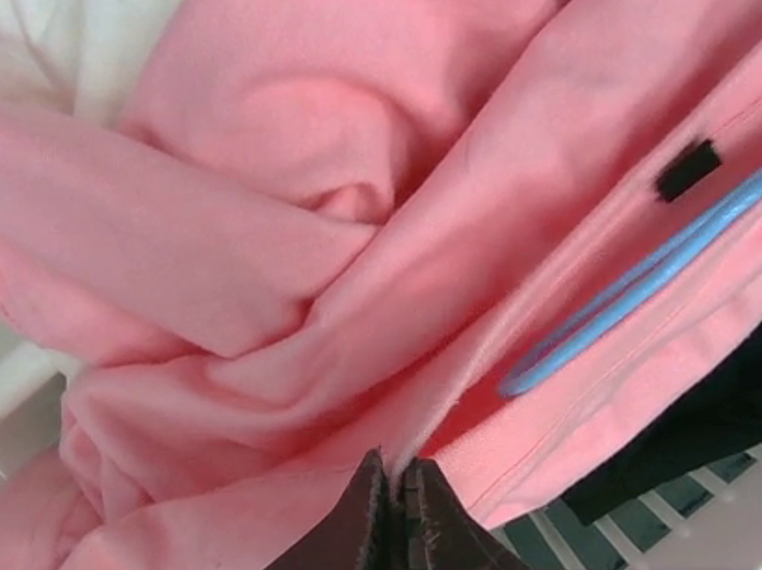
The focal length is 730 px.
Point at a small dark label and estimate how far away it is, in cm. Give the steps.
Position in the image: (686, 169)
Opposite edges: (656, 191), (712, 148)
Size in pixels = √((712 - 656)² + (191 - 148)²) = 71 px
Physical size ≈ 1.7 cm
Distance = focal length × physical size / size in pixels = 730 × 1.7 / 71 = 17.5 cm
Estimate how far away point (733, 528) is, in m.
0.248
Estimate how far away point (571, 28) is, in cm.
16.3
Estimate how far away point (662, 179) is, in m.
0.172
